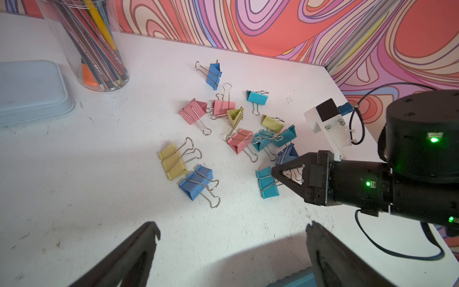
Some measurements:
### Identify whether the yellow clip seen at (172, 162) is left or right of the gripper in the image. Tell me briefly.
Left, I think.

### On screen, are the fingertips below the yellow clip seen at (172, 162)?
Yes.

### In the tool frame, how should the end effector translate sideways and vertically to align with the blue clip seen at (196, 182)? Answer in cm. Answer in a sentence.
Aligning the claw with the blue clip seen at (196, 182) in the gripper's own frame takes 5 cm left and 8 cm down.

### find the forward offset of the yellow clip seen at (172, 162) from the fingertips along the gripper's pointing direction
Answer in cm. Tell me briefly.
Around 16 cm forward.

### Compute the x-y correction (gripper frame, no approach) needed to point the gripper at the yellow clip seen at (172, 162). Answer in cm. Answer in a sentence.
It's 10 cm left and 6 cm down in the gripper's frame.

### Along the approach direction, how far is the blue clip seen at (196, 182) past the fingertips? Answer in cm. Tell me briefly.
Still 14 cm.

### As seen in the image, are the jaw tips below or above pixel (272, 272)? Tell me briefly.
The jaw tips appear above pixel (272, 272) in the image.

